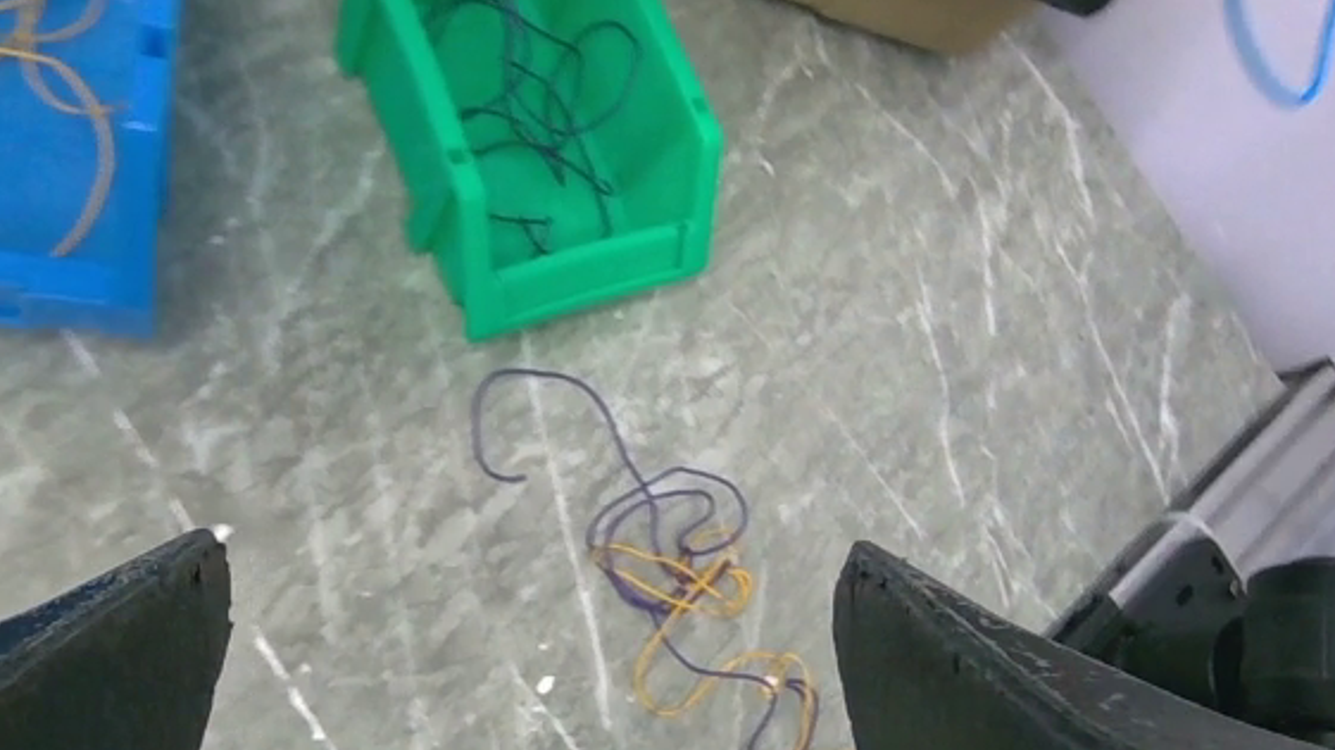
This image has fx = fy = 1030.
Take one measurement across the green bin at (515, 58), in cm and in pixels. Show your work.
True size ~ 12.8 cm
Edge pixels: (385, 127), (664, 19)
Apparent size = sqrt((664 - 385)**2 + (127 - 19)**2) = 299 px
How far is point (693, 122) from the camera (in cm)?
42.8
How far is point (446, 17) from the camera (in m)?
0.486
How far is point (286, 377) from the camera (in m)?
0.418
